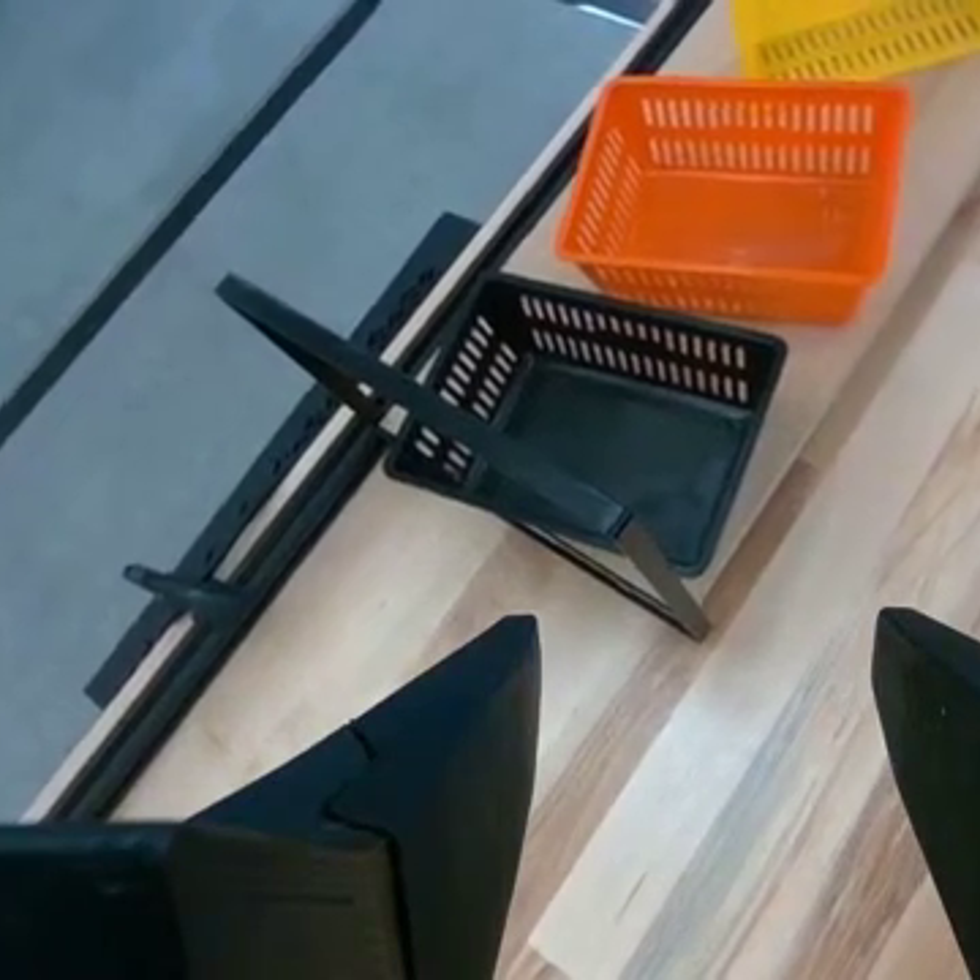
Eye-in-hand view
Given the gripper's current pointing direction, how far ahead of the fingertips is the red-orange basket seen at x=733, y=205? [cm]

About 40.2 centimetres.

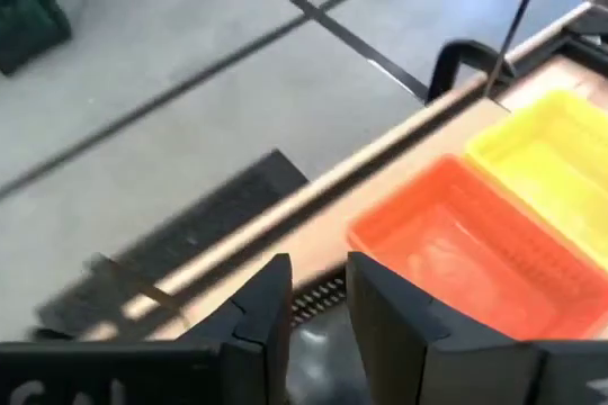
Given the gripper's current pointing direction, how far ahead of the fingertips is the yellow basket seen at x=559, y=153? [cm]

About 23.6 centimetres.

